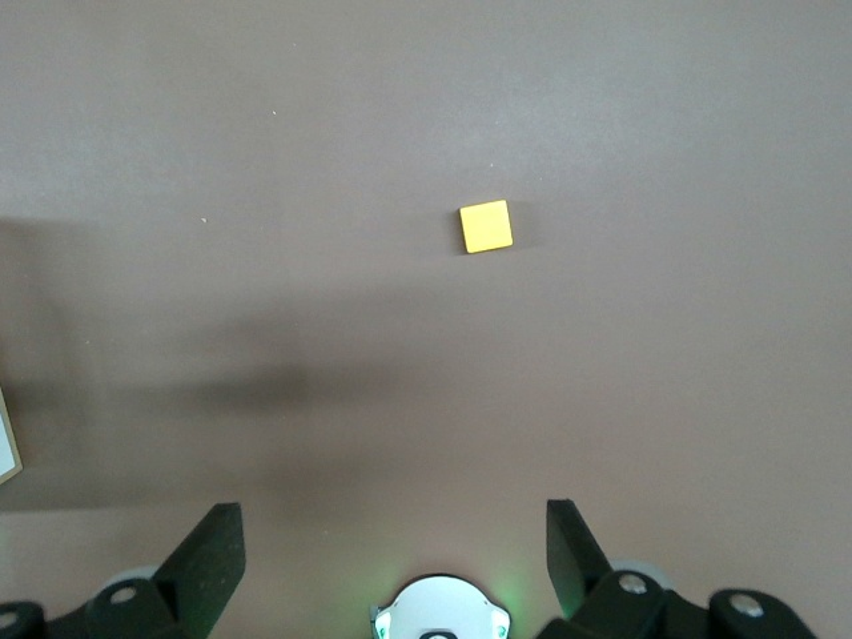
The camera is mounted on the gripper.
Operator: In the picture, is moving to the box seen at (9, 462) from the centre a move towards or away from the left edge?
(a) away from
(b) towards
Robot: (b)
Operator: To put the box seen at (9, 462) at the image centre by turning the camera, should the camera turn left or right?
(a) left
(b) right
Robot: (a)
